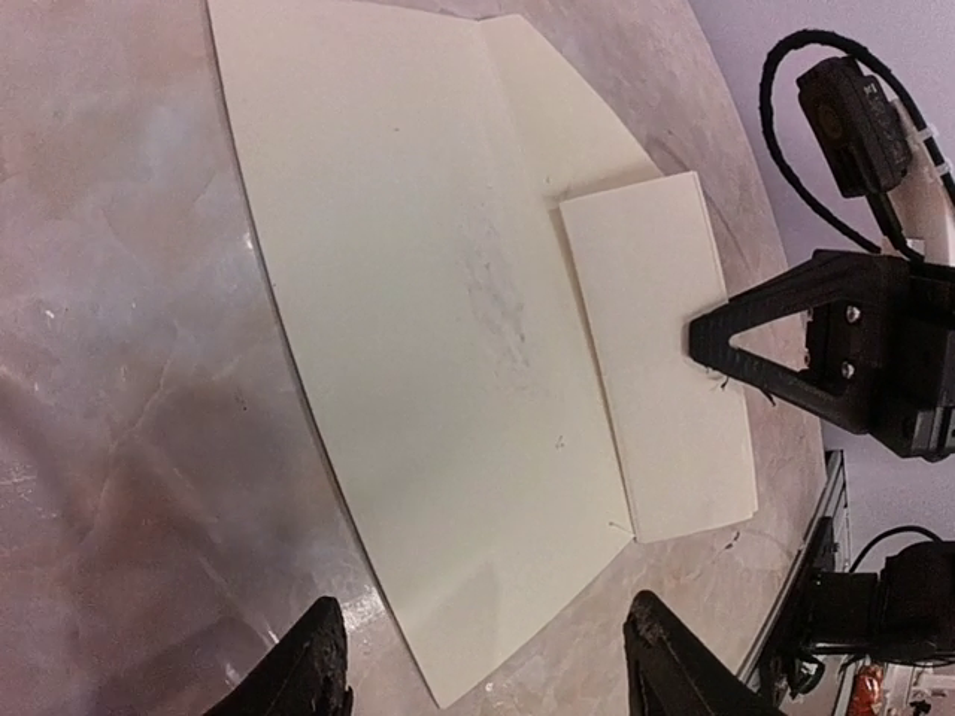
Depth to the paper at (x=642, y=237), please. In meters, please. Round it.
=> 0.18 m
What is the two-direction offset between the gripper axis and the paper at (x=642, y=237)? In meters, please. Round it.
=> right: 0.06 m, up: 0.05 m
